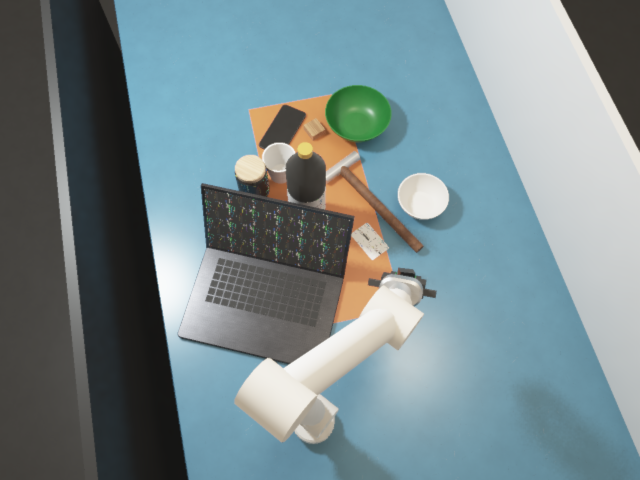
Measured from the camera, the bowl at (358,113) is 1.67 meters away.
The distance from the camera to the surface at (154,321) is 1.79 meters.
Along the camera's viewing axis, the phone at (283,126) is 1.65 meters out.
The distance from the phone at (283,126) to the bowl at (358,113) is 0.20 meters.
